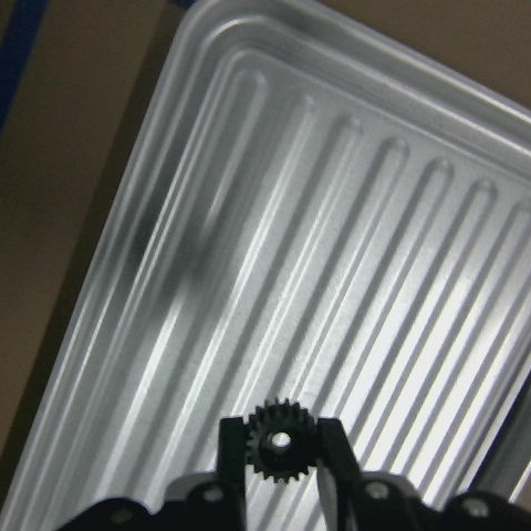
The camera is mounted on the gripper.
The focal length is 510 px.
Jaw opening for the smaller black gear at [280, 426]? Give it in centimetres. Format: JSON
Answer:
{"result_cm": 1.9}
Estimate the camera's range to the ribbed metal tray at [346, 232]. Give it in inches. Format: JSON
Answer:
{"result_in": 8.1}
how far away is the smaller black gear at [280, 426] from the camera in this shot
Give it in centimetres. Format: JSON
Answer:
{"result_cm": 14.7}
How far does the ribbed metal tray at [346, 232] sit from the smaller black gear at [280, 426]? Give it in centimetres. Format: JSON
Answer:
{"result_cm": 8.8}
